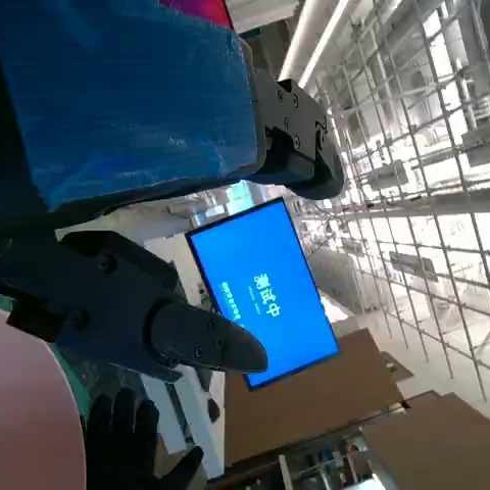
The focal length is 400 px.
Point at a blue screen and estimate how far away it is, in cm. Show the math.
Pixel: (261, 291)
Opposite edges: (233, 216), (296, 371)
Size in pixels = √((296 - 233)² + (371 - 216)²) = 167 px
Actual size ≈ 59.5 cm
Depth = focal length · actual size / size in pixels = 400 · 59.5 / 167 = 142.5 cm
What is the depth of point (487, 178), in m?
3.21
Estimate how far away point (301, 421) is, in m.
3.64
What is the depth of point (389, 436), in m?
3.23
